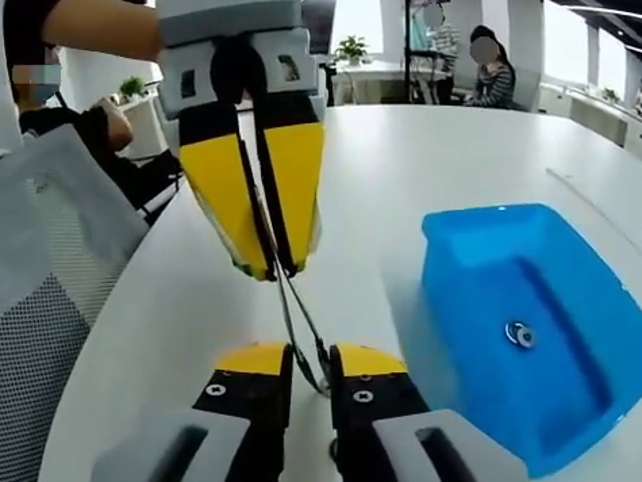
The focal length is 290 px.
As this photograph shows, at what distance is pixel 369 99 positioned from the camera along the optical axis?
267.6cm

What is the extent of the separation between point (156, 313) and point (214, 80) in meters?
0.170

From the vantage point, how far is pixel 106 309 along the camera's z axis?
0.609 feet

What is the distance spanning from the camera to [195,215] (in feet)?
0.974

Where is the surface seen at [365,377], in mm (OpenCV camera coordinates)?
(14, 44, 84)

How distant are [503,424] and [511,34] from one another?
4488 millimetres

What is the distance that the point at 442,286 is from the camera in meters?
0.160

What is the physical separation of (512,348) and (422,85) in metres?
2.342

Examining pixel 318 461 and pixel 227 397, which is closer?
pixel 227 397

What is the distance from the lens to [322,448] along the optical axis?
4.52 inches

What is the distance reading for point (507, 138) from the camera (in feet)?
1.539

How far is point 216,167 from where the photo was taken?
0.082 meters

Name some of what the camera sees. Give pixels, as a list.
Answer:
- tweezers (295, 324)

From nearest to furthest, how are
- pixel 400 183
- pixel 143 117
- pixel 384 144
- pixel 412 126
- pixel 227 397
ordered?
pixel 227 397 < pixel 400 183 < pixel 384 144 < pixel 412 126 < pixel 143 117

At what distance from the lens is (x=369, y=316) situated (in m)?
0.182

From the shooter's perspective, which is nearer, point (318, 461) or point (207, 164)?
point (207, 164)

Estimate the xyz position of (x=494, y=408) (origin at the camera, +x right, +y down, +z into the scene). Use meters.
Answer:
(0.079, 0.079, 0.097)

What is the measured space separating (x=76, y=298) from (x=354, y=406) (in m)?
0.260
